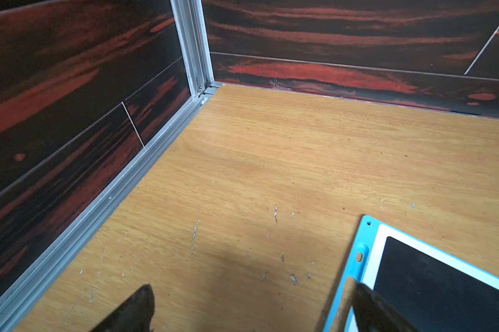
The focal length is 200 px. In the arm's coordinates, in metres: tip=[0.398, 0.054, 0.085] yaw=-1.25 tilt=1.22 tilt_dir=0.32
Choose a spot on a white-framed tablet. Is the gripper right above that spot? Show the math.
White-framed tablet: at (468, 309)
Spot straight below the gripper: (250, 326)
Error right in the picture ~ 0.167 m
Error up in the picture ~ 0.007 m
Picture right, in the arm's axes = (cos(yaw), sin(yaw)) = (cos(-1.25), sin(-1.25)) = (0.315, -0.949)
Picture up, in the arm's axes = (-sin(yaw), cos(yaw)) = (0.949, 0.315)
Move = error right * picture right + error up * picture up = 0.167 * (0.315, -0.949) + 0.007 * (0.949, 0.315) = (0.059, -0.156) m
New position = tip + move = (0.398, 0.054) + (0.059, -0.156) = (0.457, -0.102) m
Distance to move = sqrt(0.059**2 + (-0.156)**2) = 0.167 m
Lined up (within 0.02 m)? 0.167 >= 0.02, so no
